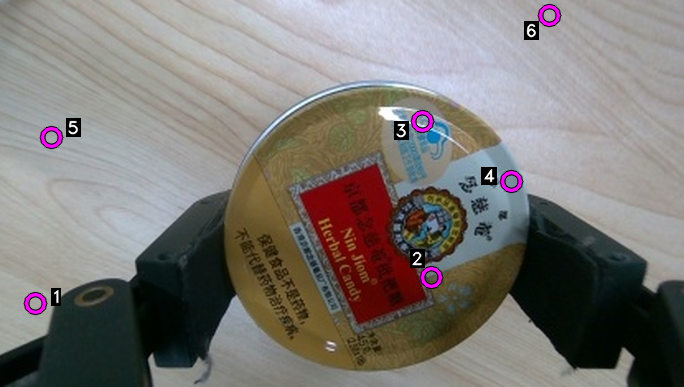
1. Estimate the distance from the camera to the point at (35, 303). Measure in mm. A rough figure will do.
156 mm
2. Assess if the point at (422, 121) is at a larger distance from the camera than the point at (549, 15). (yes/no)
no
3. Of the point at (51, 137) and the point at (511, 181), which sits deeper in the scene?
the point at (51, 137)
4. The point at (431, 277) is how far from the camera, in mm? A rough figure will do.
74 mm
